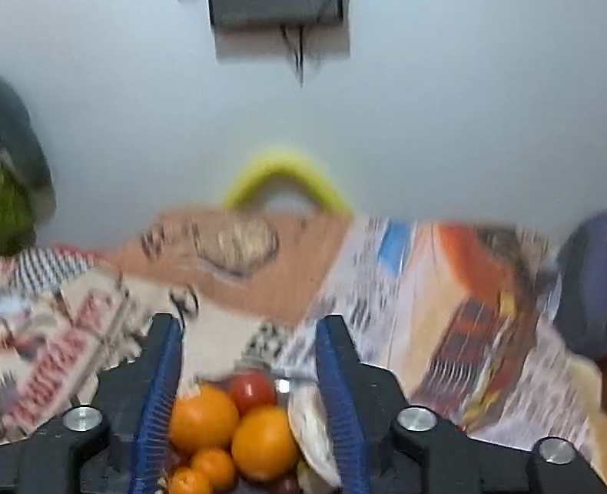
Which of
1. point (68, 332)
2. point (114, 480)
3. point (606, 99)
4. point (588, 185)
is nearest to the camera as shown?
point (114, 480)

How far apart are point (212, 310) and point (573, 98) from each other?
1315mm

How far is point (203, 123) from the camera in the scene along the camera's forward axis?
4.846 feet

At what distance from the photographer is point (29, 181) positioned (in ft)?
4.992

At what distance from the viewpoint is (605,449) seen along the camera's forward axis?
1.254ft

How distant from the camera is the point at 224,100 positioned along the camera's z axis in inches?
56.59

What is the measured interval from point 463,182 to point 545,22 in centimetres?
58.3

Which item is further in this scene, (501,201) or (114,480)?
(501,201)

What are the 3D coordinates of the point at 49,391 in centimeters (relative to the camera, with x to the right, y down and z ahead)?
(-27.6, 16.6, 45.8)

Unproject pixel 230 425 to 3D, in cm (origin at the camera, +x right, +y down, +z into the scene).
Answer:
(-6.0, 15.6, 39.2)

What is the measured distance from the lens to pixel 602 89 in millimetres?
1262

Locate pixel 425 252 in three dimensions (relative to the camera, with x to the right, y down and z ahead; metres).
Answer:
(0.181, 0.009, 0.693)

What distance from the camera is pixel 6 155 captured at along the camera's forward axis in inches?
57.24

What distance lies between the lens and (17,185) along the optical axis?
5.080ft

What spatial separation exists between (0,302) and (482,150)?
1366mm

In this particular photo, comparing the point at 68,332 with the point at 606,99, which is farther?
the point at 606,99

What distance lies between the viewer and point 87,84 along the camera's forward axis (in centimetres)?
145.4

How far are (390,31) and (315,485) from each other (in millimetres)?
1269

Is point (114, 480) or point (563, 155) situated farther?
point (563, 155)

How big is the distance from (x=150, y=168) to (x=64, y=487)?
1.607 metres

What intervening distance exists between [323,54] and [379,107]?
9.17 inches

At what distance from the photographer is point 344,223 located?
80.4 cm

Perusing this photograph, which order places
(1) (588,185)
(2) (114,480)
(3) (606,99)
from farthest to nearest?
(1) (588,185) → (3) (606,99) → (2) (114,480)
